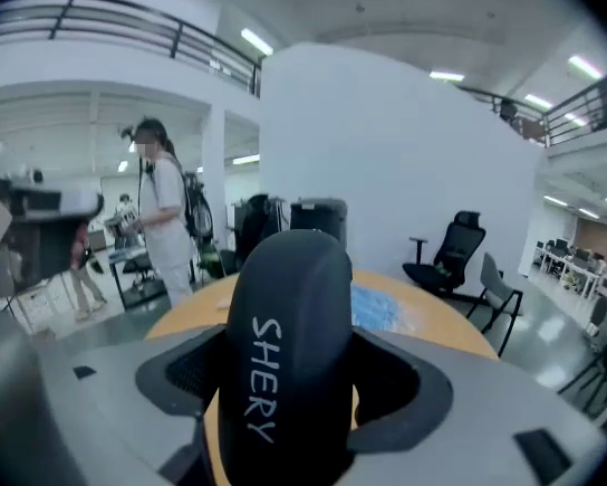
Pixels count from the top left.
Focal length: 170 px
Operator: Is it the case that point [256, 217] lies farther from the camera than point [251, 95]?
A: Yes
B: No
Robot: B
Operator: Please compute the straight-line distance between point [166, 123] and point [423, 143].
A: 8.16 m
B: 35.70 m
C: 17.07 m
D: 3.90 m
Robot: D
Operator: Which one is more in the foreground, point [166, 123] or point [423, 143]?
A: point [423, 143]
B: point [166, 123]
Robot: A
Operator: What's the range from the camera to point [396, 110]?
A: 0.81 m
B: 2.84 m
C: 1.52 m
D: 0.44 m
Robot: C
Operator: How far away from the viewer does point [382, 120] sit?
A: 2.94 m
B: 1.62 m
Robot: B
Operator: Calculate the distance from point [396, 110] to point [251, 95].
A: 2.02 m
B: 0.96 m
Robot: A
